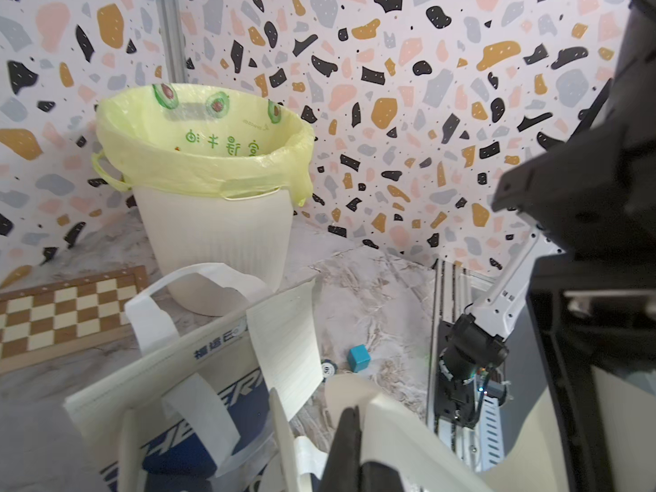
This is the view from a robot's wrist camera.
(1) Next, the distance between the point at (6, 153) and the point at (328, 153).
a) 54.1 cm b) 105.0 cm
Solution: a)
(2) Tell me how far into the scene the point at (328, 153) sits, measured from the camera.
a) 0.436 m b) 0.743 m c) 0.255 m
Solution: b)
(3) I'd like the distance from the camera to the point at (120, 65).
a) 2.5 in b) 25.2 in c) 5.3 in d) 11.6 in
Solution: b)
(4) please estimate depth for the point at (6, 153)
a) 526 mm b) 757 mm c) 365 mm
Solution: a)
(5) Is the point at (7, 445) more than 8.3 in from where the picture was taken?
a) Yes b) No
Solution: a)
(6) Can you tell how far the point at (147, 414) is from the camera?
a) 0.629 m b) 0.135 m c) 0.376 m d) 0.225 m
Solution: d)
